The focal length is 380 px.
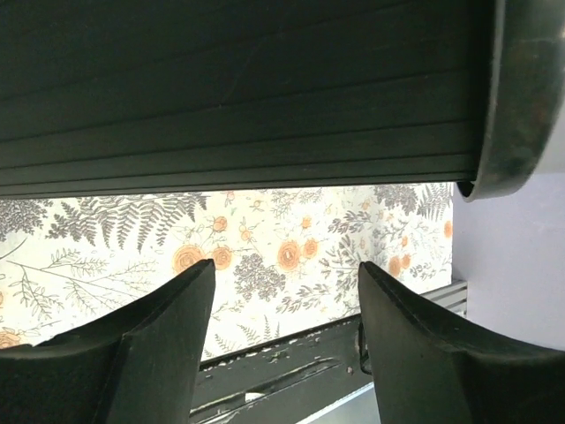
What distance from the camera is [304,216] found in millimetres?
531

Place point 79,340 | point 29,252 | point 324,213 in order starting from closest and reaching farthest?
point 79,340, point 29,252, point 324,213

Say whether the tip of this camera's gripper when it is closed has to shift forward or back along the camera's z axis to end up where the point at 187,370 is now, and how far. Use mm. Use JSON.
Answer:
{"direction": "back", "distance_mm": 42}

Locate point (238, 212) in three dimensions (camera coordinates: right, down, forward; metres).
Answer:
(-0.052, 0.001, 0.460)

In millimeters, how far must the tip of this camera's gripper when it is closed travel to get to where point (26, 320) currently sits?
286

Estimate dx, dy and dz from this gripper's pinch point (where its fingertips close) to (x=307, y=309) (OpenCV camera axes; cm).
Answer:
(3.4, 11.9, 39.1)

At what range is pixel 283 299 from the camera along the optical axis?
509 mm

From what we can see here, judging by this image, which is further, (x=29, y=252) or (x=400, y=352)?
(x=29, y=252)

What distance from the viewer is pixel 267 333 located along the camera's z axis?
1.614 feet

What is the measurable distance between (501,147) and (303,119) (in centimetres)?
5.2

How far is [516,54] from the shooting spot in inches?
2.84

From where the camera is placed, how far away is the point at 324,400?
1.840ft

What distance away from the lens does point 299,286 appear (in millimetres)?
529

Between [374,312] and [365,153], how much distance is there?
0.159 feet

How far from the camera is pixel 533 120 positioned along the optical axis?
0.08 metres

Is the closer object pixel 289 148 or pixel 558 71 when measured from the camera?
pixel 558 71

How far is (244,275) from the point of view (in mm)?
466

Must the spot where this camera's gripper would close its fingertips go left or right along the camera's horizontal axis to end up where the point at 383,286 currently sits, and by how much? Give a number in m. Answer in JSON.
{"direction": "right", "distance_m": 0.028}

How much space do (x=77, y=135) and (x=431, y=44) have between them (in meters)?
0.12

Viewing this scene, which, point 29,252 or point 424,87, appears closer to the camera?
point 424,87

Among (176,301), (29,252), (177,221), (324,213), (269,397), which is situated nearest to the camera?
(176,301)

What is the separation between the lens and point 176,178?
0.15m

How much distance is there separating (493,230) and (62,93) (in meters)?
0.91

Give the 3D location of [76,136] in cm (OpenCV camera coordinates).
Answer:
(-7.6, -2.8, 14.1)

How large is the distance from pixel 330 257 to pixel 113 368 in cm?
52.0

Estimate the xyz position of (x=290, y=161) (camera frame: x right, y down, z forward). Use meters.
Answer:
(0.003, -0.016, 0.124)

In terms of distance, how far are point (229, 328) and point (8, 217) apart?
252mm
